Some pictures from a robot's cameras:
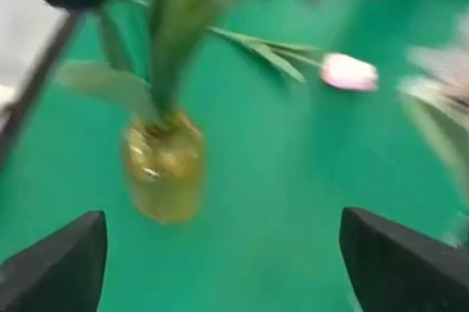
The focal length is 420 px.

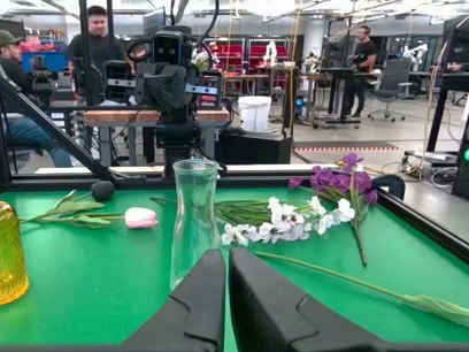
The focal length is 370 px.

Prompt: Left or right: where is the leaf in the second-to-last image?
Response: left

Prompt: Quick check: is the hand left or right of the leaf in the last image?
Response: left

